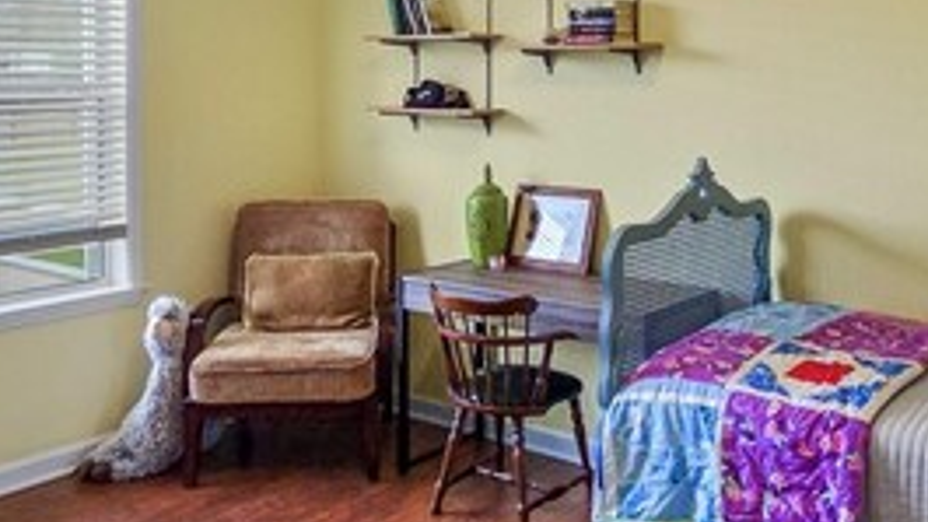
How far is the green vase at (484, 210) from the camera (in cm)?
360.0
